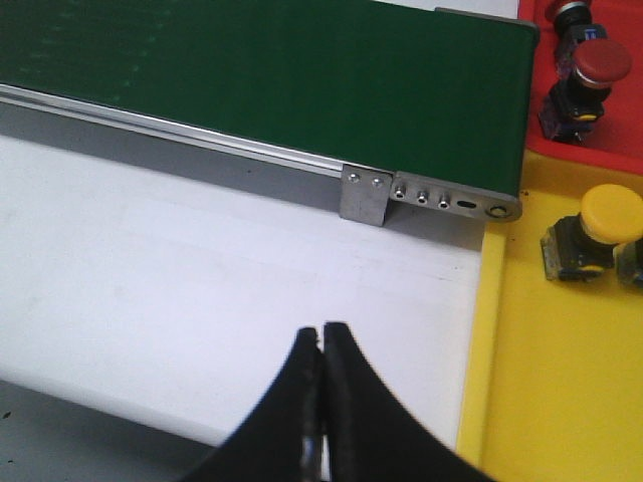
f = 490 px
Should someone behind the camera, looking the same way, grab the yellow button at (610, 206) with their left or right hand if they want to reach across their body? left
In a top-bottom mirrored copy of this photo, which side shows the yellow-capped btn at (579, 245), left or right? right
